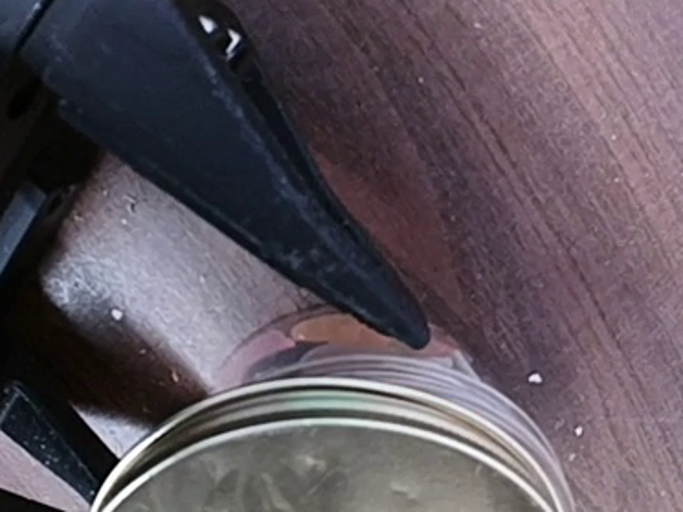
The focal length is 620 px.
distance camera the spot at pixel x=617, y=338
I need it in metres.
The depth is 0.154 m.
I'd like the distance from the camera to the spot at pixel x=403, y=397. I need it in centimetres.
8.6 cm.
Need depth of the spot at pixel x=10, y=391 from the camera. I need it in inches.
The spot at pixel x=10, y=391 sits about 5.3 in away.
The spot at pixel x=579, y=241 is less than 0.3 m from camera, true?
yes
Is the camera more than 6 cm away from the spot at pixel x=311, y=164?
yes
